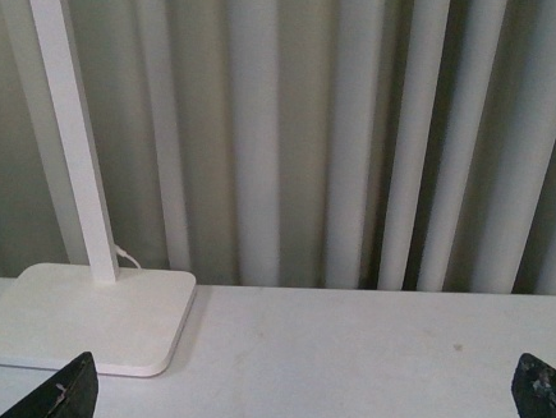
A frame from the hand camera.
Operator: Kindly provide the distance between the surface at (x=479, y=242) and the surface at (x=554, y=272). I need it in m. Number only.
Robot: 0.087
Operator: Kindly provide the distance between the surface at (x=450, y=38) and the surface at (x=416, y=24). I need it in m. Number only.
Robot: 0.045
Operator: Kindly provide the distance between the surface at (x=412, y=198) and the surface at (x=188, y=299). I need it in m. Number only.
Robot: 0.260
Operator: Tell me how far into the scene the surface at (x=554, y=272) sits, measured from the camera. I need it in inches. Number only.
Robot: 22.8
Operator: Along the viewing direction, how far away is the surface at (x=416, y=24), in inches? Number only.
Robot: 19.1
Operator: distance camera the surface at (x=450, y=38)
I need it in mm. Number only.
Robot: 506
